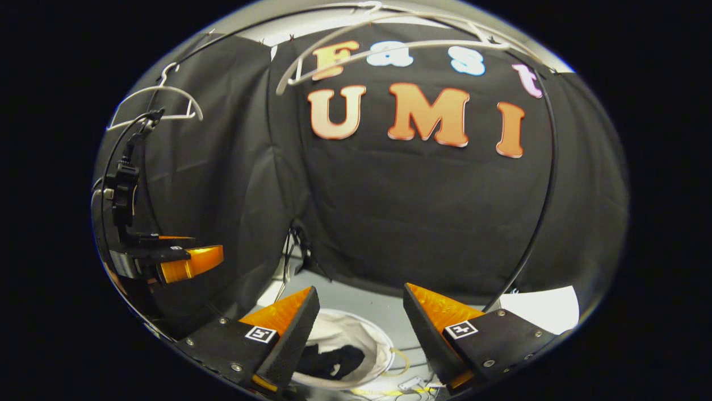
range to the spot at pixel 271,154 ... 1044 mm.
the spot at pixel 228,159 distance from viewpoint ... 861 mm.
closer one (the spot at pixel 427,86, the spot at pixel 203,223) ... The spot at pixel 427,86.
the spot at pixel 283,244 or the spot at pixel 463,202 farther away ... The spot at pixel 283,244.
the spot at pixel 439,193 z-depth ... 813 mm.
